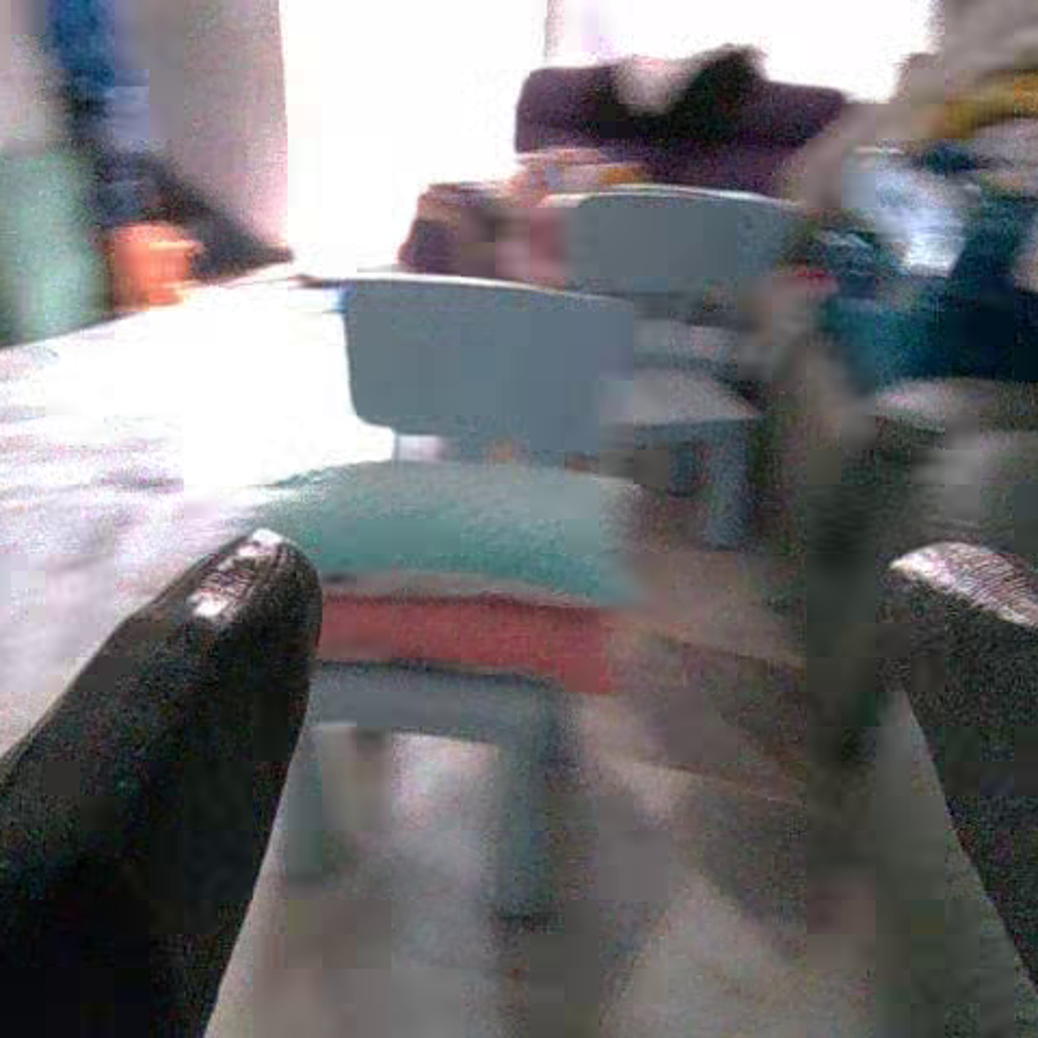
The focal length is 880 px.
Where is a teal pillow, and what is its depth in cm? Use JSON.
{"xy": [502, 524], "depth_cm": 90.5}
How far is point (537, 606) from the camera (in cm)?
90.7
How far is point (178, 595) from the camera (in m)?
0.084
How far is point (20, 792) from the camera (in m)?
0.061
